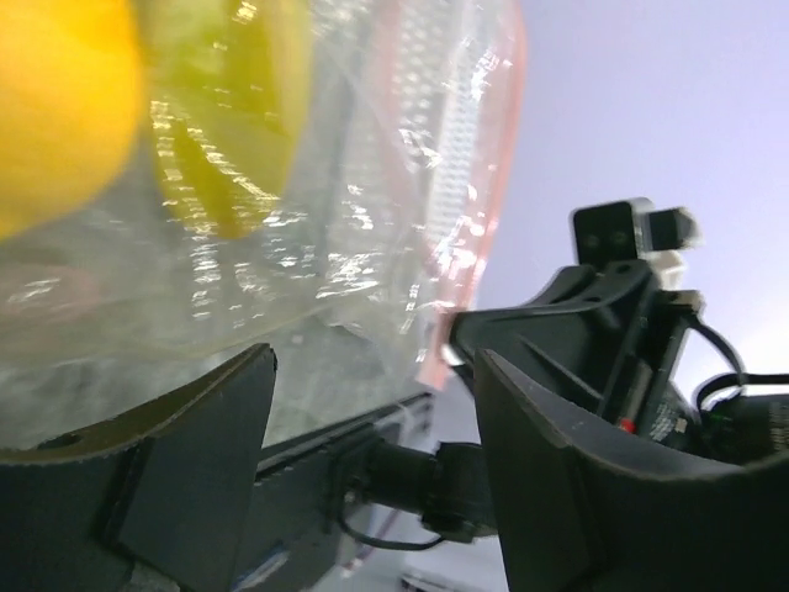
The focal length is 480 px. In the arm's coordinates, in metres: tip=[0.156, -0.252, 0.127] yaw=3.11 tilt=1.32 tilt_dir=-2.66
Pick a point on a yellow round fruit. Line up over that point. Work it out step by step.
Yellow round fruit: pixel (69, 54)
Where the gripper would land: (83, 310)
Gap right in the image ≈ 0.017 m (measured in the arm's xy plane; from this camera angle, the point appears left of the landing spot)
Gap up in the image ≈ 0.089 m
Image right, in the arm's axes = (cos(yaw), sin(yaw)) = (cos(3.11), sin(3.11)) = (-1.000, 0.032)
Image up, in the arm's axes = (-sin(yaw), cos(yaw)) = (-0.032, -1.000)
Move = gap right × image right + gap up × image up = 0.017 × (-1.000, 0.032) + 0.089 × (-0.032, -1.000) = (-0.020, -0.088) m
Target = tip + move = (0.156, -0.252) + (-0.020, -0.088) = (0.136, -0.340) m
Length of the move = √((-0.020)² + (-0.088)²) = 0.090 m
Already lined up (within 0.02 m)? 0.090 ≥ 0.02, so no
